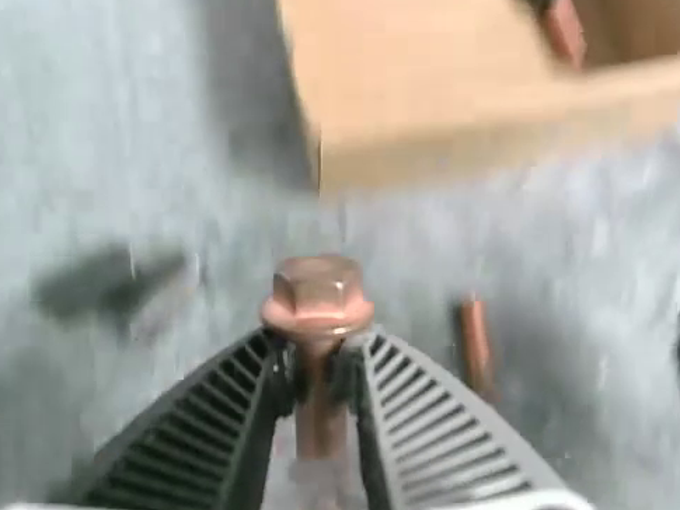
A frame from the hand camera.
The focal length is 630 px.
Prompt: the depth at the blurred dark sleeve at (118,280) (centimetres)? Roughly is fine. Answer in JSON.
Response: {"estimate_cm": 24}

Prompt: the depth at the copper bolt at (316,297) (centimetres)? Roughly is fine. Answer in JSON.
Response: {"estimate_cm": 12}

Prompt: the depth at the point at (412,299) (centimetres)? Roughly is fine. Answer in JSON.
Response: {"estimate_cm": 25}

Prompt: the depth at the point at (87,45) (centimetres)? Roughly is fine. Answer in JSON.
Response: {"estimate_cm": 28}

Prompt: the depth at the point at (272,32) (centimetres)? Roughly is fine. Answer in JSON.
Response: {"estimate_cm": 29}

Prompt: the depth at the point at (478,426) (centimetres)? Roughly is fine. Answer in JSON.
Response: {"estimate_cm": 10}

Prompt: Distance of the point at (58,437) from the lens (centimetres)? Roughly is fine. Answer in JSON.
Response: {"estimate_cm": 23}

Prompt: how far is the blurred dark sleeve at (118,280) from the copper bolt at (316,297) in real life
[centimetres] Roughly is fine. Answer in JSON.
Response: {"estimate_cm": 14}

